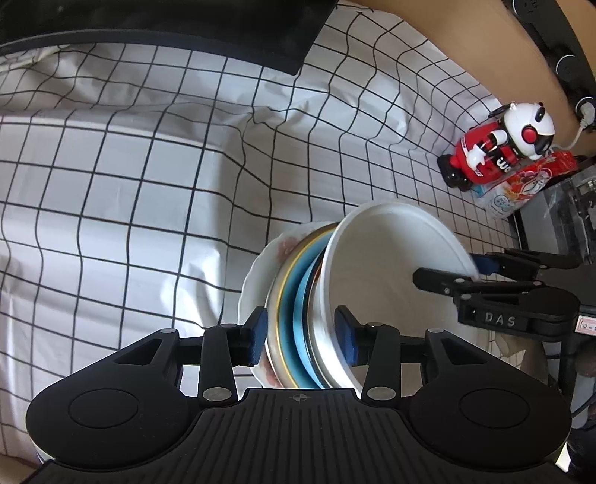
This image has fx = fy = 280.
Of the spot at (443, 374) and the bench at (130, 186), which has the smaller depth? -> spot at (443, 374)
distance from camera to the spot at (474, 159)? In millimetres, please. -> 366
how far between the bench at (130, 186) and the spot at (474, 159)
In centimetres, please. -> 46
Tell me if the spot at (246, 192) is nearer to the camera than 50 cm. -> Yes.
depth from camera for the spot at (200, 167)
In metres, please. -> 0.23
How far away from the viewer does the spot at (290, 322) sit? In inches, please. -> 7
